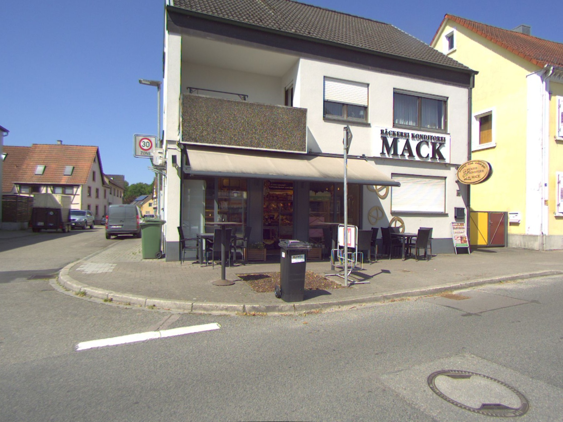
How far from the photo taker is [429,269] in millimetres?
8535

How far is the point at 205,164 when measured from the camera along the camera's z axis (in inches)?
322

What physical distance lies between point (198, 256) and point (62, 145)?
154 ft

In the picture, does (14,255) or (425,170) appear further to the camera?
(425,170)

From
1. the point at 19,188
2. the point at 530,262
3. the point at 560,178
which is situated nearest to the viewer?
the point at 530,262

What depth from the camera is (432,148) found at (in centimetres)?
1246

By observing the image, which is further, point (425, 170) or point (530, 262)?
point (425, 170)

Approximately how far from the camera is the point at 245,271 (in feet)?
25.6

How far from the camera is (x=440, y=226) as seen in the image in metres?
12.6

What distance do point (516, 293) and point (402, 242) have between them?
410 cm

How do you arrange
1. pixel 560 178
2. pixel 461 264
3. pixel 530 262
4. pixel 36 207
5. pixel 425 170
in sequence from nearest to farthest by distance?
pixel 461 264, pixel 530 262, pixel 425 170, pixel 560 178, pixel 36 207

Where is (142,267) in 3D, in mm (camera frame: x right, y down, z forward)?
(-3218, 1249, 7970)

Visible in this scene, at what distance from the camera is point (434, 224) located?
12480 millimetres

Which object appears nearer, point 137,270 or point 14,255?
point 137,270

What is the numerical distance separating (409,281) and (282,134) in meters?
5.04

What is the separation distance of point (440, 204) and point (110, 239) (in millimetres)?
15103

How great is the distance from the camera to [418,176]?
12.3m

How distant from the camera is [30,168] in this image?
42.7m

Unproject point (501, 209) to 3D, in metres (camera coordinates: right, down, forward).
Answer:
(9.79, -0.06, 15.52)

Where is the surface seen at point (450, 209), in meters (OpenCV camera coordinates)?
(6.18, -0.05, 12.73)

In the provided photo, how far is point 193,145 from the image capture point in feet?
30.4

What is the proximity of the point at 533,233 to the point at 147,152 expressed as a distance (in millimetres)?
15049

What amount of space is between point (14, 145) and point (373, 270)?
53.0m
